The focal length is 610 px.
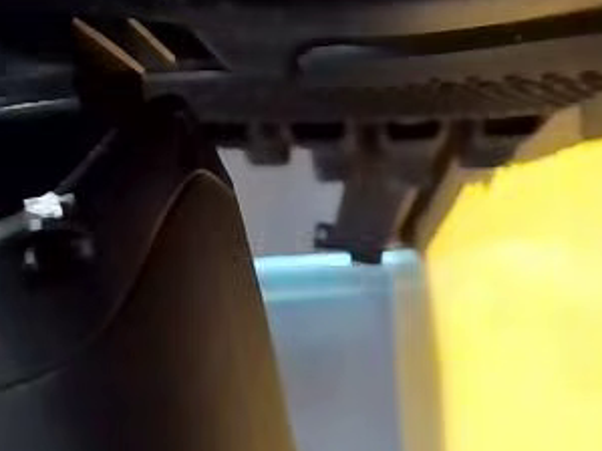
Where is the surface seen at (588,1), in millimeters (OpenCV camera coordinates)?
(25, -20, 53)

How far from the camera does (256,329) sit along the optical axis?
0.233ft

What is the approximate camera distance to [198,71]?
0.205 ft

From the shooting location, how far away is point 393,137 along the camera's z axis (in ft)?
0.28

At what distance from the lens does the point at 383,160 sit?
8.7 cm

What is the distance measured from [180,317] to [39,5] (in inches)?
1.18

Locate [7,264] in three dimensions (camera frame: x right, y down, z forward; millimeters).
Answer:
(-21, 3, 44)

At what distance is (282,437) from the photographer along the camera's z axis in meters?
0.07

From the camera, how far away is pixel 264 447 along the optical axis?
0.07 meters

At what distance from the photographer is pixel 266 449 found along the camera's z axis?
68 millimetres

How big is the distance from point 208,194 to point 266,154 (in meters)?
0.03

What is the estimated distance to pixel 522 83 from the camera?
2.50 inches

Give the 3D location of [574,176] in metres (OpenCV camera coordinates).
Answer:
(0.059, -0.011, 0.131)

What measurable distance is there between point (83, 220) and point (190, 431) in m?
0.02

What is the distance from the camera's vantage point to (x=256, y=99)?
67mm
